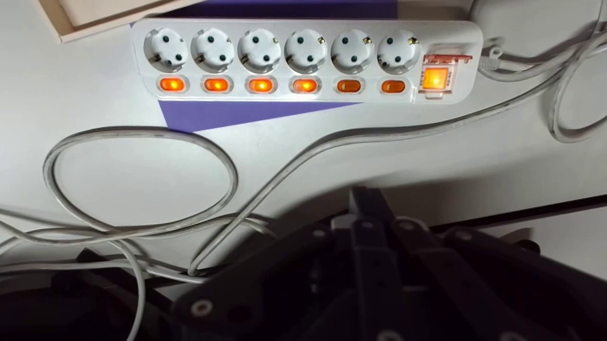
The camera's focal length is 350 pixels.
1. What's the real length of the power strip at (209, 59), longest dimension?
31.0 centimetres
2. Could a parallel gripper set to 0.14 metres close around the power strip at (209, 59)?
yes
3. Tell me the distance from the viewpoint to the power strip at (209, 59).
33.2 centimetres
